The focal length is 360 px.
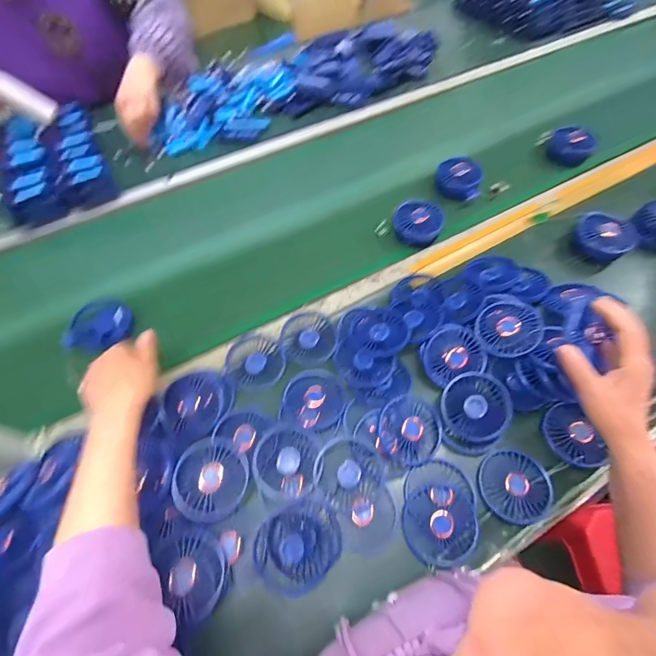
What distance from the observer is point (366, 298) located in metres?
0.593

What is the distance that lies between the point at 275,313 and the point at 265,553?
1.514ft

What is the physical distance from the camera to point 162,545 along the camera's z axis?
0.408 m

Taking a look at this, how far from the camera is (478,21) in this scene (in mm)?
1028

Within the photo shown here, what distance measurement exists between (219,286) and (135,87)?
17.16 inches

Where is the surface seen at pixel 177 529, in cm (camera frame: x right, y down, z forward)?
(-17.5, 23.5, 41.9)

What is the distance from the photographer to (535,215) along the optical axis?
2.211 ft

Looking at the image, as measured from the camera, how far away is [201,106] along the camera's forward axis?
0.823 meters

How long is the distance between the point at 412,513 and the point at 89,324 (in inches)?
21.34

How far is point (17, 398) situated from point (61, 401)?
5.4 cm

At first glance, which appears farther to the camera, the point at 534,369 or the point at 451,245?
the point at 451,245

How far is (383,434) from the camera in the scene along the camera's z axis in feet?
1.571

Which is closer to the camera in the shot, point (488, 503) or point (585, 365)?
point (585, 365)

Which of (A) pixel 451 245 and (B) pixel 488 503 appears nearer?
(B) pixel 488 503

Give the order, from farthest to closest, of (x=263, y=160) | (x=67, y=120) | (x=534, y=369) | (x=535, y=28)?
(x=535, y=28) > (x=67, y=120) > (x=263, y=160) > (x=534, y=369)

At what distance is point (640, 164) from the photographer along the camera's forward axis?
0.831m

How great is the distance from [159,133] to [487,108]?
0.844 m

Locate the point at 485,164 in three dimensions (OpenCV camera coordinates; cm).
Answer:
(47.1, -48.7, 109.5)

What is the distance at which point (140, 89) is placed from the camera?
2.466ft

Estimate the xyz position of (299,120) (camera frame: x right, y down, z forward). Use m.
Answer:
(-0.067, -0.486, 0.867)

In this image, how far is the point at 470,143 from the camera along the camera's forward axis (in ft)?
3.438

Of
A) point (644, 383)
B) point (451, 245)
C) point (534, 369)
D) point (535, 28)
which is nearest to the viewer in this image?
point (644, 383)

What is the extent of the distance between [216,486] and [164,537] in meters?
0.076
